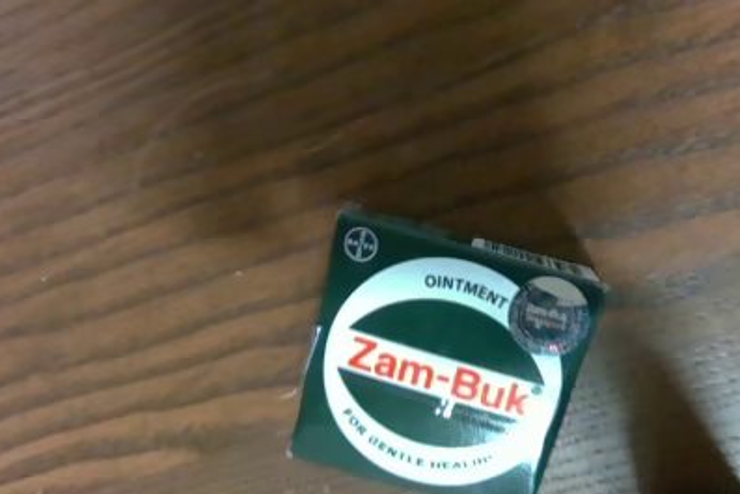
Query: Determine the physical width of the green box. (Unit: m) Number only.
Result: 0.060
